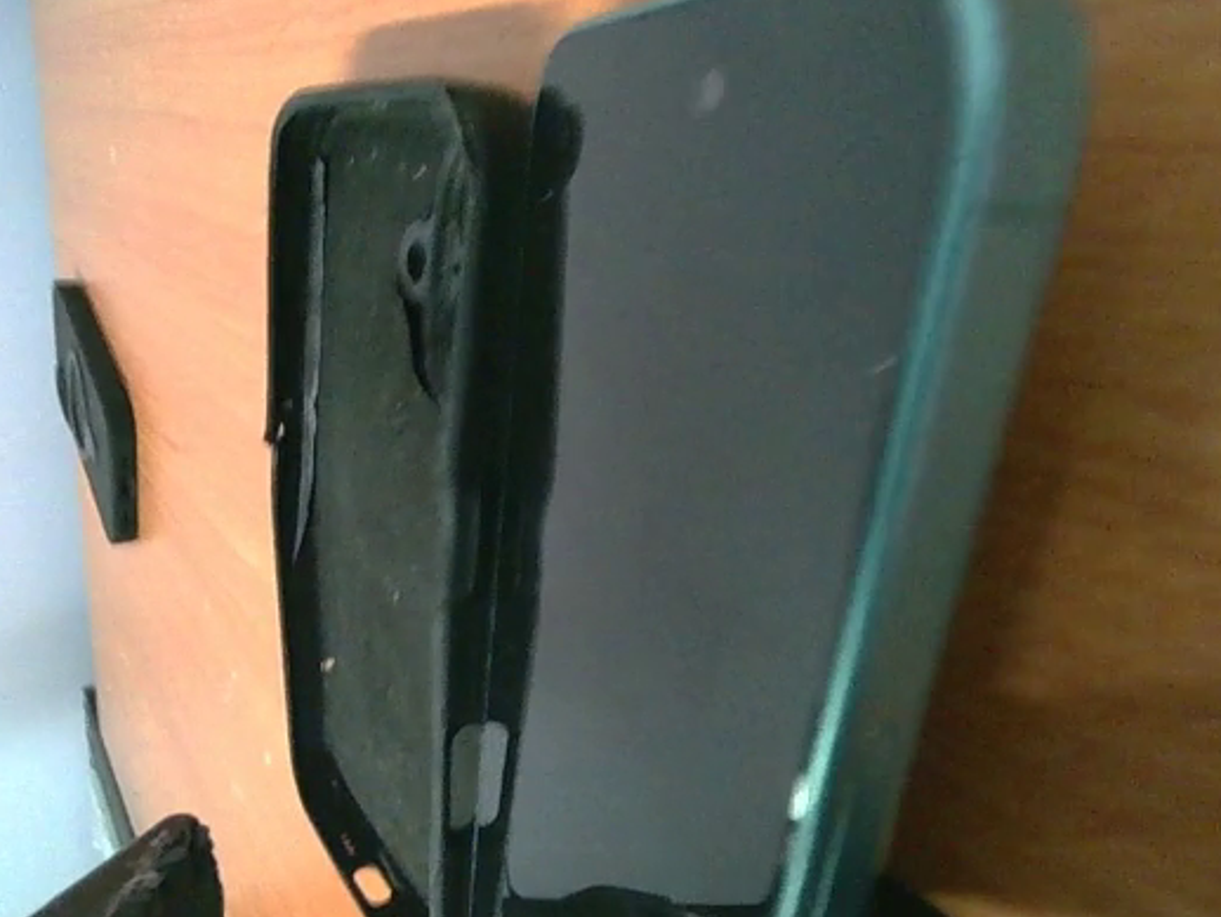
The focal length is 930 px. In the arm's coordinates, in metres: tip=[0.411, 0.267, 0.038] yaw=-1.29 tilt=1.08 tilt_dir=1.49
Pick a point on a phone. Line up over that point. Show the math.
Phone: at (804, 175)
Going straight down, the gripper lands at: (612, 814)
Gap right in the image: about 0.027 m
Gap up in the image: about 0.063 m
Image right, in the arm's axes = (cos(yaw), sin(yaw)) = (cos(-1.29), sin(-1.29)) = (0.277, -0.961)
Image up, in the arm's axes = (-sin(yaw), cos(yaw)) = (0.961, 0.277)
Move = gap right * image right + gap up * image up = 0.027 * (0.277, -0.961) + 0.063 * (0.961, 0.277) = (0.068, -0.008) m
New position = tip + move = (0.411, 0.267) + (0.068, -0.008) = (0.479, 0.259) m
Length of the move = sqrt(0.068^2 + (-0.008)^2) = 0.068 m
Already lined up (within 0.02 m)? 0.068 >= 0.02, so no
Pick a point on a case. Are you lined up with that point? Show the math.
Case: at (392, 175)
Going straight down, the gripper lands at: (612, 814)
Gap right in the image: about -0.062 m
Gap up in the image: about 0.080 m
Image right, in the arm's axes = (cos(yaw), sin(yaw)) = (cos(-1.29), sin(-1.29)) = (0.277, -0.961)
Image up, in the arm's axes = (-sin(yaw), cos(yaw)) = (0.961, 0.277)
Move = gap right * image right + gap up * image up = -0.062 * (0.277, -0.961) + 0.080 * (0.961, 0.277) = (0.060, 0.082) m
New position = tip + move = (0.411, 0.267) + (0.060, 0.082) = (0.471, 0.349) m
Length of the move = sqrt(0.060^2 + 0.082^2) = 0.102 m
Lined up (within 0.02 m)? 0.102 >= 0.02, so no
